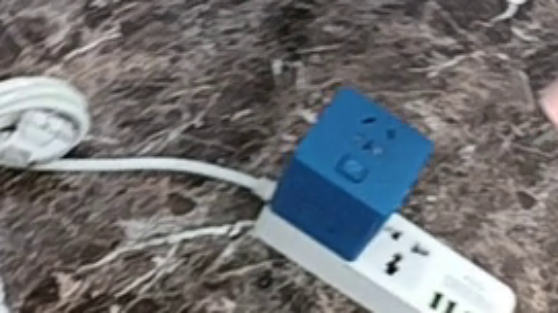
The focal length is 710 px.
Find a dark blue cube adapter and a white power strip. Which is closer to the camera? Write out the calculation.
Dark blue cube adapter: pixel (359, 161), depth ≈ 35.4 cm
White power strip: pixel (408, 279), depth ≈ 40.1 cm
Depths: 35.4 < 40.1
Answer: dark blue cube adapter
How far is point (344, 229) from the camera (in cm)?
36.9
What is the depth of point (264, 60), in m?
0.495
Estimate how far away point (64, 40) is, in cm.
44.8
